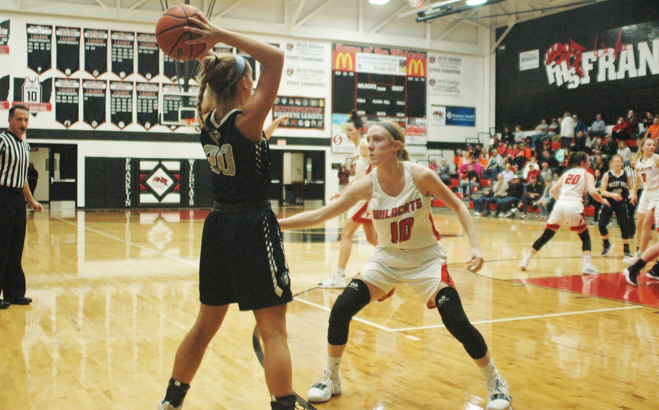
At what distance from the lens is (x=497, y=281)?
6.67 m

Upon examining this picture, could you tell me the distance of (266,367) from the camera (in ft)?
7.60

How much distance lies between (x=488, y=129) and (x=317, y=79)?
7277mm

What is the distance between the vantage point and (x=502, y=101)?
23.9m

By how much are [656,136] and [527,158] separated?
4363 millimetres

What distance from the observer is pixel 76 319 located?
187 inches

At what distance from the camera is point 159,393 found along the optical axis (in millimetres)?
3098

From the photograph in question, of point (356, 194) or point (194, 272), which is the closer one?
point (356, 194)

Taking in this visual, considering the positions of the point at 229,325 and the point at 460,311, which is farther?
the point at 229,325

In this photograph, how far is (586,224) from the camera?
24.1ft

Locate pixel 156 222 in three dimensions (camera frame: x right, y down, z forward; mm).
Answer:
(-4031, 417, 14375)

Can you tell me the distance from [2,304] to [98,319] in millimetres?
961

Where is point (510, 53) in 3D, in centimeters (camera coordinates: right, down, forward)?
(690, -577, 2344)

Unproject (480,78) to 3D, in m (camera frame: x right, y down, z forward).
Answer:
(5.99, -5.01, 24.36)

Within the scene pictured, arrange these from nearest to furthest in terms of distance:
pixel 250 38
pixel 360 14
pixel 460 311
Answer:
1. pixel 250 38
2. pixel 460 311
3. pixel 360 14

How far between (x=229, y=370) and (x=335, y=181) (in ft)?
62.0

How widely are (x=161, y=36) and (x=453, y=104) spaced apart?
22.5 m

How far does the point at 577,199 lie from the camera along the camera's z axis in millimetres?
7410

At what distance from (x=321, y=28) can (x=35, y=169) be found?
10.7m

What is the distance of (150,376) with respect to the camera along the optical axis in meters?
3.35

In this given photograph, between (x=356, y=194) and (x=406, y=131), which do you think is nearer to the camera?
(x=356, y=194)

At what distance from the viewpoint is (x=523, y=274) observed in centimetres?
720

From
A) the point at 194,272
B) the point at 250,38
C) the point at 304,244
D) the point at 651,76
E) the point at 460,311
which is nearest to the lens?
the point at 250,38
